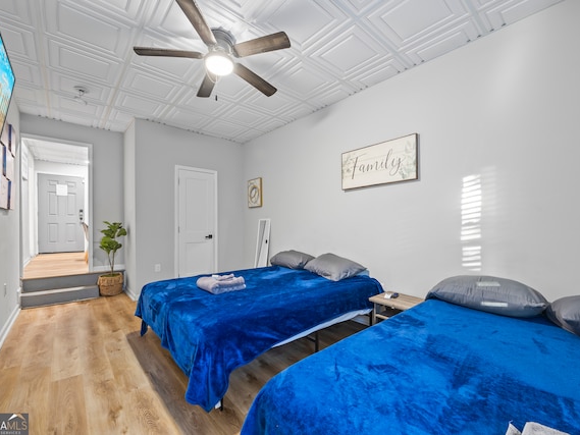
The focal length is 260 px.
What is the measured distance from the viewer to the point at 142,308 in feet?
8.94

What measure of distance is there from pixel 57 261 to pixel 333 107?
6.82 m

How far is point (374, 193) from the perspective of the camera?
3.11 m

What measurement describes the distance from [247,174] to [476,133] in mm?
3814

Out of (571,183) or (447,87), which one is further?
(447,87)

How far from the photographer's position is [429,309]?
1988mm

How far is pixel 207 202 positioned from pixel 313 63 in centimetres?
307

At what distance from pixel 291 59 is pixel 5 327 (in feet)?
13.7

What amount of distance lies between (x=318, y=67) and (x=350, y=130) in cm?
90

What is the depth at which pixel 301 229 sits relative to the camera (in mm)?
4078

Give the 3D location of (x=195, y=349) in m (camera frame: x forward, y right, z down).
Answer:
(1.70, -0.62, 0.86)

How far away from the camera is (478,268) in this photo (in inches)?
90.9

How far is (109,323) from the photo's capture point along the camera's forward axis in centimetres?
322

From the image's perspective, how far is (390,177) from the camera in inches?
115

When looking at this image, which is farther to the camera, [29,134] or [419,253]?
[29,134]

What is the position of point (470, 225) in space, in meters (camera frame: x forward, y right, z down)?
(2.36, 1.63, 0.07)

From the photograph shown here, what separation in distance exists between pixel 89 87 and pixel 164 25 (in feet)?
5.49

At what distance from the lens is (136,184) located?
13.4 ft

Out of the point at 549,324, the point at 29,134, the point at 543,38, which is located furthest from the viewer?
the point at 29,134

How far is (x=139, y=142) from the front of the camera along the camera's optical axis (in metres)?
4.11

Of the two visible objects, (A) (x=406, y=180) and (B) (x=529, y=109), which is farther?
(A) (x=406, y=180)

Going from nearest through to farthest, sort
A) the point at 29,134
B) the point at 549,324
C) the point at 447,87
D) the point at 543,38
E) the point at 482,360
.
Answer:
the point at 482,360, the point at 549,324, the point at 543,38, the point at 447,87, the point at 29,134

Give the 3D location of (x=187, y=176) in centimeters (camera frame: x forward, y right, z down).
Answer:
(460, -181, -71)
